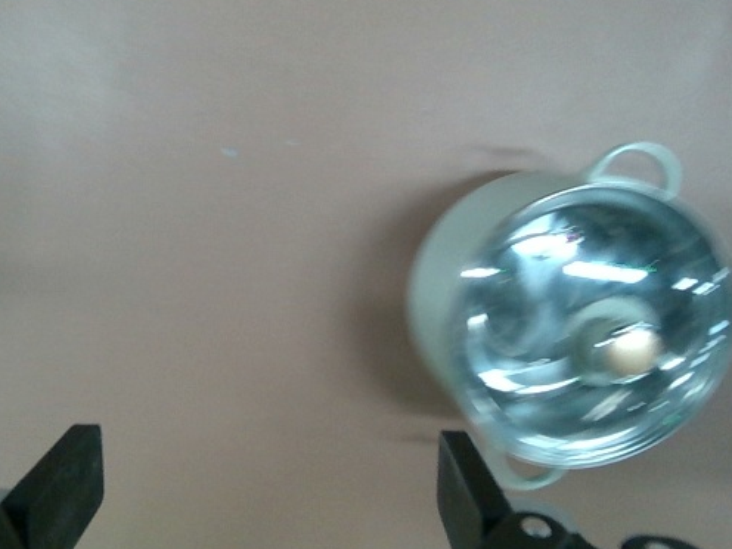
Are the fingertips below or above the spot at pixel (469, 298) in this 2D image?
Below.
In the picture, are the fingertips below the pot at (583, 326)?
Yes.
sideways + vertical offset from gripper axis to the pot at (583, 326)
217 mm to the right / 23 mm down.
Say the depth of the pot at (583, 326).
427 mm.
